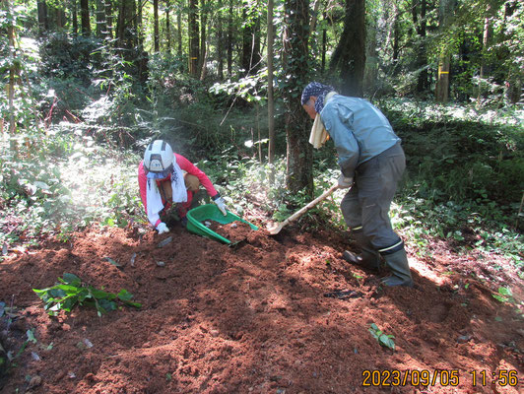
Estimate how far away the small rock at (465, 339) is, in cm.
252.3
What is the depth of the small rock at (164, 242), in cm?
352.9
